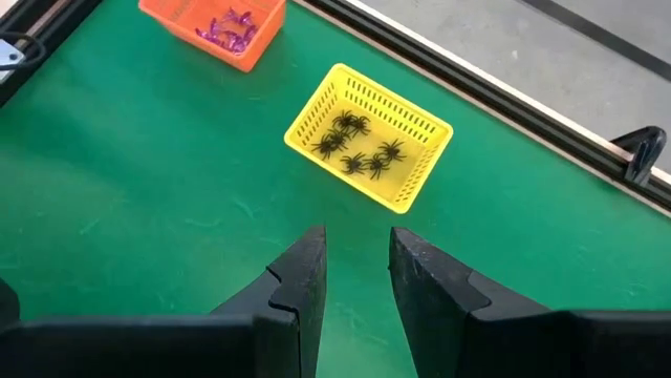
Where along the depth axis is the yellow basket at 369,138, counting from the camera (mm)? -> 423 mm.
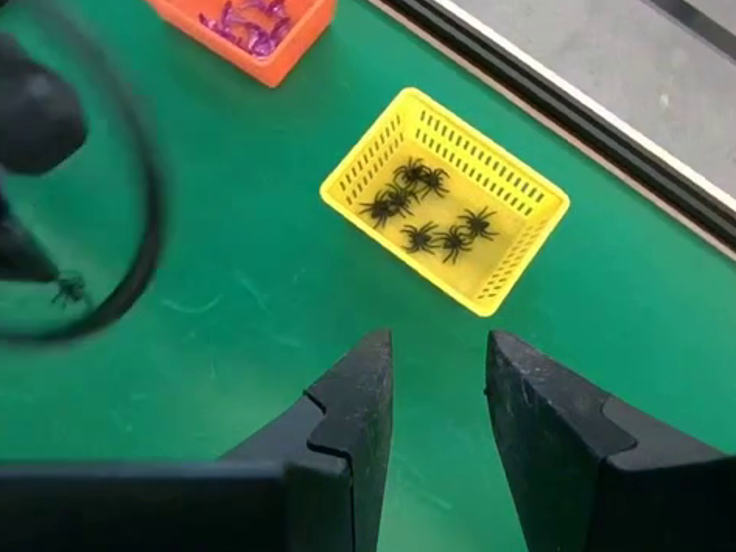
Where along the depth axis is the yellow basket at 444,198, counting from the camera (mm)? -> 421 mm.
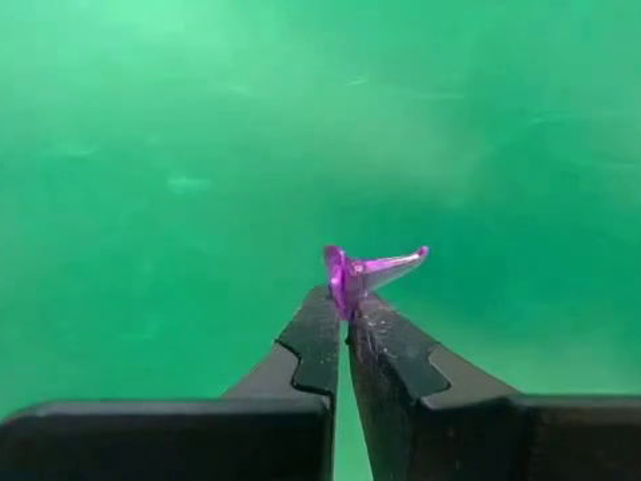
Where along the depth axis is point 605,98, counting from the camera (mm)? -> 94 mm.
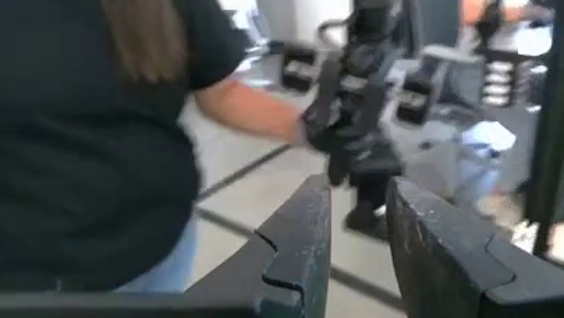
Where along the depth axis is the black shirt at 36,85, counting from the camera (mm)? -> 453 mm.
